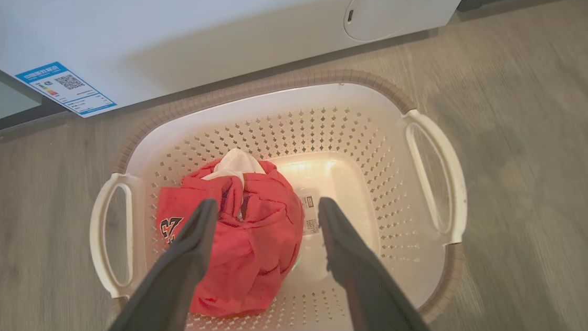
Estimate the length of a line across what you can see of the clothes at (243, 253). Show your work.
Physical size: about 18.5 cm
Edges: (207, 163), (266, 308)
Size in the image = sqrt((266 - 207)^2 + (308 - 163)^2) = 157 px
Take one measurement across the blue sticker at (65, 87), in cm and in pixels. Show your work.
Physical size: about 11.2 cm
Edges: (34, 68), (105, 111)
Size in the image = sqrt((105 - 34)^2 + (111 - 68)^2) = 83 px
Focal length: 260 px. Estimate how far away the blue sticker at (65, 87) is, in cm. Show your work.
Distance from the camera = focal length * physical size / size in the image = 260 * 11.2 / 83 = 35.1 cm
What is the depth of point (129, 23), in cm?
28.1
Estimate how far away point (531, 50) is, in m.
0.380
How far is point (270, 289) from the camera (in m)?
0.265
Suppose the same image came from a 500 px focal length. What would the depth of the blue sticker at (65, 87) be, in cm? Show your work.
Distance from the camera = focal length * physical size / size in the image = 500 * 11.2 / 83 = 67.5 cm
